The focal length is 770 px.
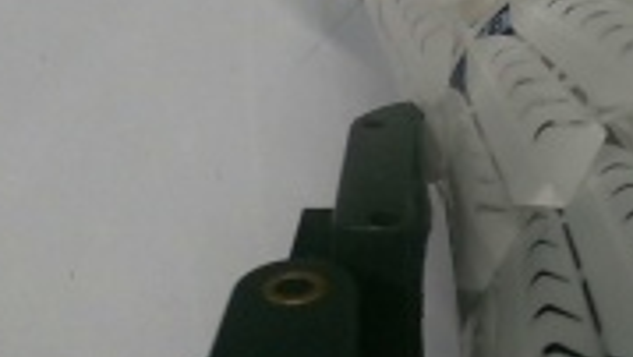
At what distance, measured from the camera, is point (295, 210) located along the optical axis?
0.138 metres

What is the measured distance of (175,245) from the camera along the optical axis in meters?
0.141

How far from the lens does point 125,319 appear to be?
137mm

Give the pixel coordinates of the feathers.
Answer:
(581, 238)

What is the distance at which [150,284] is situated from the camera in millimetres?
139

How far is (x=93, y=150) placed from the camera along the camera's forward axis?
6.13 inches

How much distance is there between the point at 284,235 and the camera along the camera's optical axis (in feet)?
0.447

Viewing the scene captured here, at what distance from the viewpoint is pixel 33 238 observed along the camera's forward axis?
0.150 meters

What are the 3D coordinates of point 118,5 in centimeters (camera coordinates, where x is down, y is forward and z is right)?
(-3.8, 17.2, -4.2)

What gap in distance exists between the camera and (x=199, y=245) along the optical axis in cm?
14.0

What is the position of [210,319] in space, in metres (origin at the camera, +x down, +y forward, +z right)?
(0.024, 0.133, -0.017)
